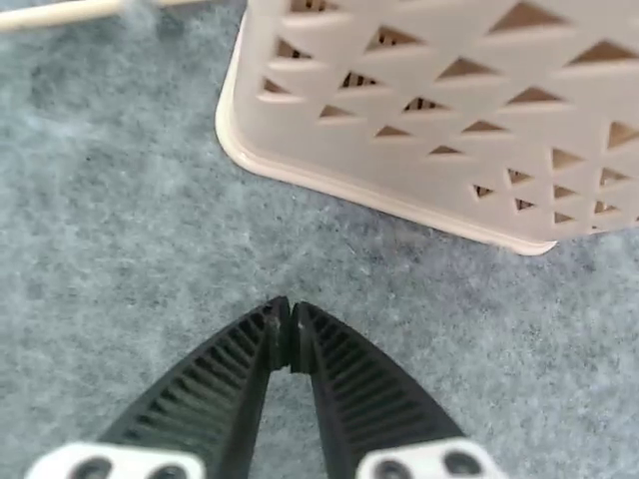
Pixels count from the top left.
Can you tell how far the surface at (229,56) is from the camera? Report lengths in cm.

Looking through the camera, the surface at (229,56) is about 15.8 cm away.

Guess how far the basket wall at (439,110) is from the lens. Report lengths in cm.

From the viewpoint of this photo, the basket wall at (439,110) is 9.7 cm away.

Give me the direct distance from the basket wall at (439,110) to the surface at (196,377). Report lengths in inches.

As the crow flies, the basket wall at (439,110) to the surface at (196,377) is 3.1 in.

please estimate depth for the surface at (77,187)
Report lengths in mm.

The surface at (77,187) has a depth from the camera of 138 mm.

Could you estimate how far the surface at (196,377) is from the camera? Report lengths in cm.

The surface at (196,377) has a depth from the camera of 9.8 cm.

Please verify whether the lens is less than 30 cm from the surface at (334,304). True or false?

True.

